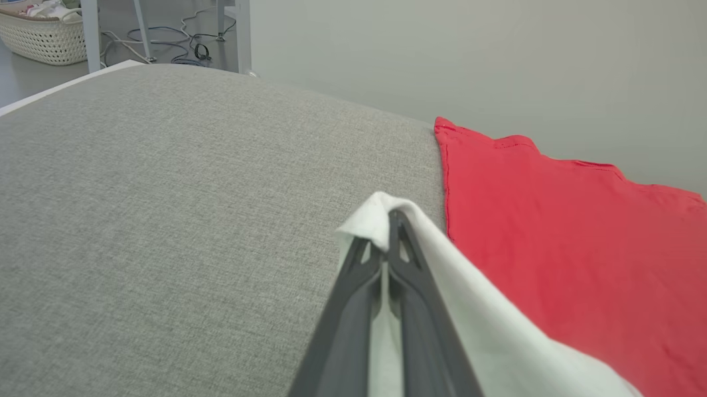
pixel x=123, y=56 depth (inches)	47.2
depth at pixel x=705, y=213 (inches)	12.5
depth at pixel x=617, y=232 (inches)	10.2
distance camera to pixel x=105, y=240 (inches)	7.3
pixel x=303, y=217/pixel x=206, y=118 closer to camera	pixel x=303, y=217
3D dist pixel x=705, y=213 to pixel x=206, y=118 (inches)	20.5
